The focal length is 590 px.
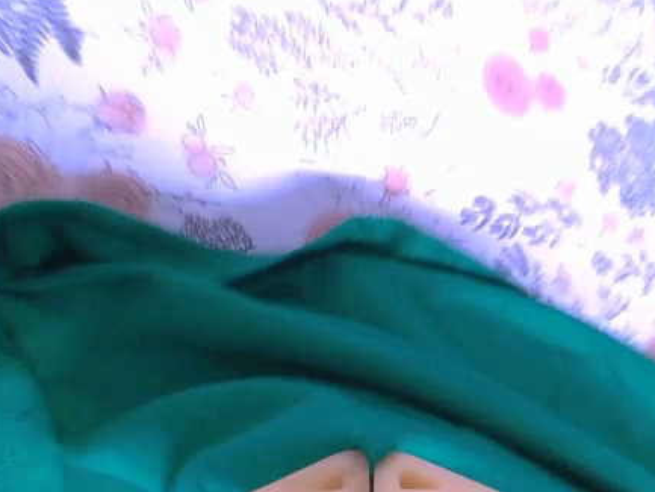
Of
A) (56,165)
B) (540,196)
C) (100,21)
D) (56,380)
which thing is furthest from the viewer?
(540,196)

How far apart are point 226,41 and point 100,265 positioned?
0.127 meters

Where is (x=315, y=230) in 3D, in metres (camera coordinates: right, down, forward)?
(-0.006, -0.007, 0.286)

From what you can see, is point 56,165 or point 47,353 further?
point 56,165

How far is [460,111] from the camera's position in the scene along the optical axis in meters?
0.349

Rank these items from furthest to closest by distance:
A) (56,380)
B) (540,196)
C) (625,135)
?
(625,135) > (540,196) > (56,380)

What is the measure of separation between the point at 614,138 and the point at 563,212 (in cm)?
9.1

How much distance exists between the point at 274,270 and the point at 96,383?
8.3cm

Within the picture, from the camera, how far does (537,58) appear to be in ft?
1.294

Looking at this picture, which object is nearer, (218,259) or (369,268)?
(218,259)

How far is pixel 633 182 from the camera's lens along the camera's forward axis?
1.374ft

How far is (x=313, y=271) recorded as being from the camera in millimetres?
264

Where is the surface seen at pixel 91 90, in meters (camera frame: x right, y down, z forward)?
(-0.097, -0.064, 0.250)

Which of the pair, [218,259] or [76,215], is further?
[218,259]

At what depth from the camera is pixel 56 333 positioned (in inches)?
8.38

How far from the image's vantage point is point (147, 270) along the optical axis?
0.719 ft

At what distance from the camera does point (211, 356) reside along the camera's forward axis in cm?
21.7

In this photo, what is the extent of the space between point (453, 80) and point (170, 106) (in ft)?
0.567

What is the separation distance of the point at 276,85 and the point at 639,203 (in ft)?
0.938

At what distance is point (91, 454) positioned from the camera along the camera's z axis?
0.190 m

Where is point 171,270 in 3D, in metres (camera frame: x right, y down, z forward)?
(-0.057, 0.009, 0.221)

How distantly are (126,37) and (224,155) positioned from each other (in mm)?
65

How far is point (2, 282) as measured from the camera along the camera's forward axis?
212 mm
